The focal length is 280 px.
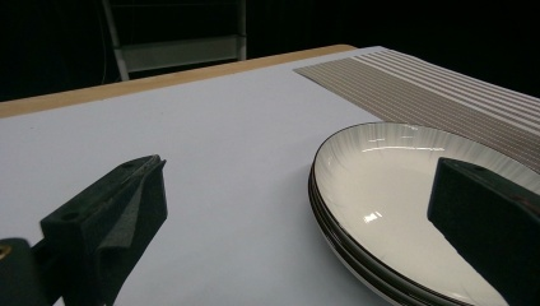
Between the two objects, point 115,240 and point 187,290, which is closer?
point 115,240

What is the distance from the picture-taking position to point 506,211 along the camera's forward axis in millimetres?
66

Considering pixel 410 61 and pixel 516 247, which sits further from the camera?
pixel 410 61

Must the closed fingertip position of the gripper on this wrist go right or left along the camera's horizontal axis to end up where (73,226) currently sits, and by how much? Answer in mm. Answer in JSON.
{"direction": "left", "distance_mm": 48}

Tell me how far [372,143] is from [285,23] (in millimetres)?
1566

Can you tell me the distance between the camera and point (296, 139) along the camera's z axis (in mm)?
322

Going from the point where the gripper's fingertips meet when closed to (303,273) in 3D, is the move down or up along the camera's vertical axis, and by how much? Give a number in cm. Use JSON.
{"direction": "down", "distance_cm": 7.5}

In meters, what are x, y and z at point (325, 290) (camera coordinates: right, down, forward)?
(0.036, 0.090, 0.182)

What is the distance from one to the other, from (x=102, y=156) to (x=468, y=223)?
301 mm

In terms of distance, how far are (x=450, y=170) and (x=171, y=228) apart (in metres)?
0.191

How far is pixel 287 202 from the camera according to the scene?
0.243 m

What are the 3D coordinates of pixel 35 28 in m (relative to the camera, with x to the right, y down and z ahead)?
(-1.070, -0.567, 1.250)

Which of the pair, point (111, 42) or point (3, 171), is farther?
point (111, 42)

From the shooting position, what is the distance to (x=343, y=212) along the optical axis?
218 millimetres

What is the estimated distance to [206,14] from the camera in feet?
5.319

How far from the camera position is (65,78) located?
139.0cm

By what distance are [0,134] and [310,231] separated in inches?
13.34

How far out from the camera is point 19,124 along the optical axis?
0.313 metres

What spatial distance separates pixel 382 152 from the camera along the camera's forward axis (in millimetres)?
272

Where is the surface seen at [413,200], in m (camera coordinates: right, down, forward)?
(0.124, 0.041, 0.239)

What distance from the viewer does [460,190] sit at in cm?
7.9

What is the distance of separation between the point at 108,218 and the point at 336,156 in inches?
8.32

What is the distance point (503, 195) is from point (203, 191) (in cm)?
21.6

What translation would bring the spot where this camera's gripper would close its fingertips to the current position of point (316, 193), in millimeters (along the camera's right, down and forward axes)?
(23, 21, 82)

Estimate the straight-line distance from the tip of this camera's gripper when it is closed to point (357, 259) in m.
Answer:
0.083

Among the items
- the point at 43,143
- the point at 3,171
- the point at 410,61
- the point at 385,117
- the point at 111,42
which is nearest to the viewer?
the point at 3,171

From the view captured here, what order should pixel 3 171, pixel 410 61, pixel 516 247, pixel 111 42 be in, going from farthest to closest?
pixel 111 42 > pixel 410 61 > pixel 3 171 > pixel 516 247
